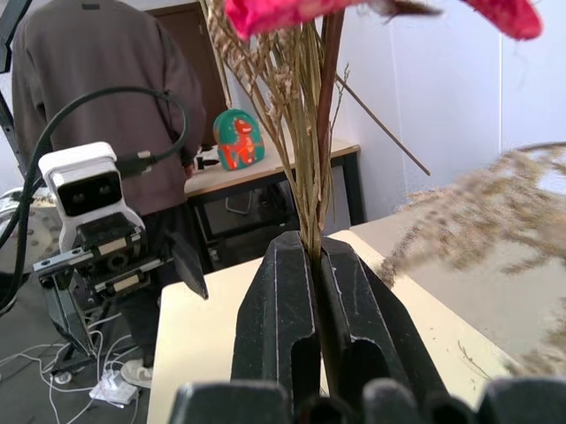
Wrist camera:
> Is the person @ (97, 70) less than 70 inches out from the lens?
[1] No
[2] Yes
[2]
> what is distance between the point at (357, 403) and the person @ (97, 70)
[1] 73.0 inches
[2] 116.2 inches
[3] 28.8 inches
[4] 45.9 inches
[4]
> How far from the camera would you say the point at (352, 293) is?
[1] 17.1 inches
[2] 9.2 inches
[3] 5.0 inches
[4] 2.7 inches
[4]
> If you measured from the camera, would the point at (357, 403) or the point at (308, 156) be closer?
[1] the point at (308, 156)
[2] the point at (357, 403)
[2]
